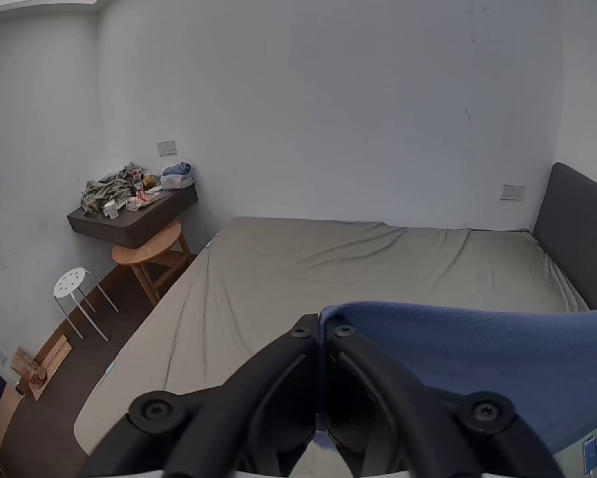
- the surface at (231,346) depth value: 733mm
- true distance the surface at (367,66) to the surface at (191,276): 1304mm
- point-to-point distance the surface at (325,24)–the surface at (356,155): 702mm
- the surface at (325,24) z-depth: 775mm
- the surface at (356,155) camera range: 1116mm
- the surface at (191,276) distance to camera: 1043mm
